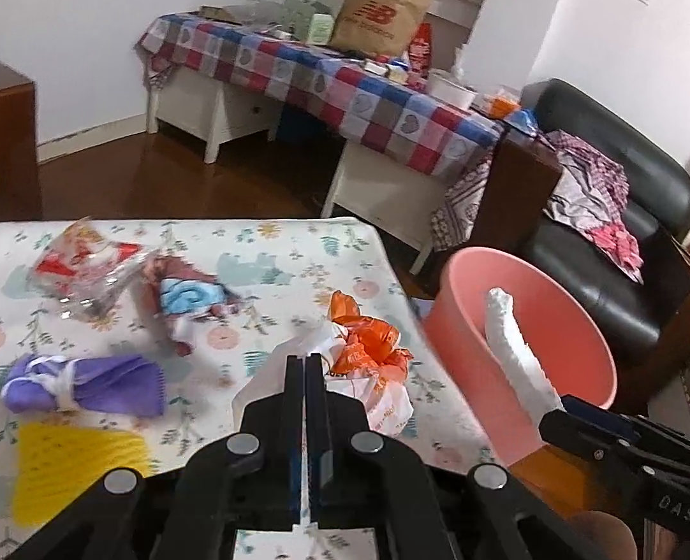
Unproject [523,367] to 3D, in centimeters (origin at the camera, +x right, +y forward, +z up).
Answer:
(10.0, 20.0, -4.9)

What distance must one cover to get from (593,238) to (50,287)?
131.4 centimetres

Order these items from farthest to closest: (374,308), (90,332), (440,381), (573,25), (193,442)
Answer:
(573,25) → (374,308) → (440,381) → (90,332) → (193,442)

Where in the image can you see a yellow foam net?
[72, 464]

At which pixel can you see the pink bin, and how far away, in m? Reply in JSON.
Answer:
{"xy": [572, 308], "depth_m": 0.418}

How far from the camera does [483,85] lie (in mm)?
1271

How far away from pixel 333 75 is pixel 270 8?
54.8cm

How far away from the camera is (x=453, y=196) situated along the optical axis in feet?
3.374

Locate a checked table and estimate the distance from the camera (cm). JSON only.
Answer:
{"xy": [340, 85], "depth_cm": 103.4}

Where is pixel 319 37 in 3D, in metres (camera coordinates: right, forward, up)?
(-0.073, 1.251, 0.892)

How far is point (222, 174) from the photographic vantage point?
54.41 inches

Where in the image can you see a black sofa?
[656,167]

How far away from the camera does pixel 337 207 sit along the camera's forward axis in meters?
1.371

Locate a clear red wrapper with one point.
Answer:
(85, 270)

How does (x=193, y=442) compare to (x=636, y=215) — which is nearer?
(x=193, y=442)

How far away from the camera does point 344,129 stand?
3.597 feet

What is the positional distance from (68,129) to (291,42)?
0.880m

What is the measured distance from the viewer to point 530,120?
44.56 inches

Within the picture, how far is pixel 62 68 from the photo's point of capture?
3.067ft

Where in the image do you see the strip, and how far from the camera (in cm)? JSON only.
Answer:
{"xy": [518, 346], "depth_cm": 20.5}

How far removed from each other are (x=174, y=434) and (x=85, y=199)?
114.3 cm

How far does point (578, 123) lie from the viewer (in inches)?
46.83

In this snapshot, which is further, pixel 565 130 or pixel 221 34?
pixel 565 130
